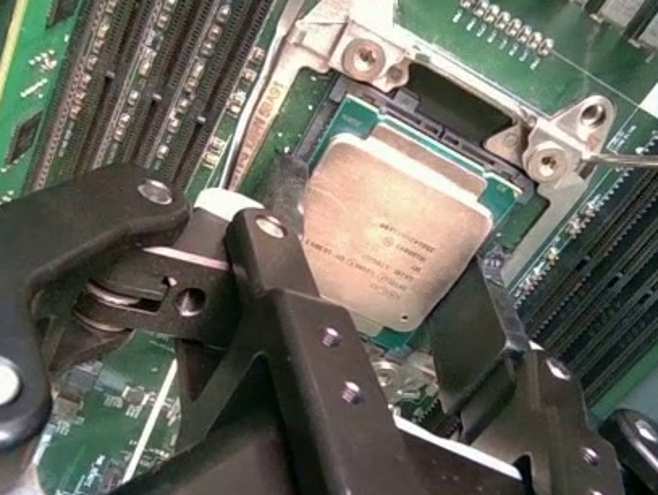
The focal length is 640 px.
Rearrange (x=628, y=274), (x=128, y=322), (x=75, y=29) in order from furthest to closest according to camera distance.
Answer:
(x=628, y=274) > (x=75, y=29) > (x=128, y=322)

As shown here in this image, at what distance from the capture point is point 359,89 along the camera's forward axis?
5.35 inches

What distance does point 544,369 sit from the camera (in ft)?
0.373

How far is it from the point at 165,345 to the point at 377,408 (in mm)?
109

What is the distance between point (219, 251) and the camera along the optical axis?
4.27 inches

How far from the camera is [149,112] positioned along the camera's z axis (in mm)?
139

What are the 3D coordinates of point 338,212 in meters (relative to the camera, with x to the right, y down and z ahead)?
(0.002, -0.008, 0.144)

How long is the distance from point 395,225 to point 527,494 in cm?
7.1

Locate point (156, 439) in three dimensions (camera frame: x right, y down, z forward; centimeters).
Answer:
(-5.2, 5.8, 19.0)

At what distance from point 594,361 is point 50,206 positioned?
0.144 m

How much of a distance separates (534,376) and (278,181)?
6.4cm

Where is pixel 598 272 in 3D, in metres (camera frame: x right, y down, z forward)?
(0.068, 0.006, 0.160)

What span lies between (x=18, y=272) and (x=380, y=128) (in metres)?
0.083

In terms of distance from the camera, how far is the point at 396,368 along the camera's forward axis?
0.169 meters

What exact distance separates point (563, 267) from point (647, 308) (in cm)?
2.6

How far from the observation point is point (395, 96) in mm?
137

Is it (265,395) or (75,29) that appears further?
(75,29)

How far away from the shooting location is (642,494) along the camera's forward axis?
105 mm

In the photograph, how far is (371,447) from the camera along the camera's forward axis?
0.226 feet

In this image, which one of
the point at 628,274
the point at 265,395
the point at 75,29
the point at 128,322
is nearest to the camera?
the point at 265,395

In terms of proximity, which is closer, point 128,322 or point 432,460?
point 432,460

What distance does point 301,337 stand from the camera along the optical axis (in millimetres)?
80

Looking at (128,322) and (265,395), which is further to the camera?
(128,322)
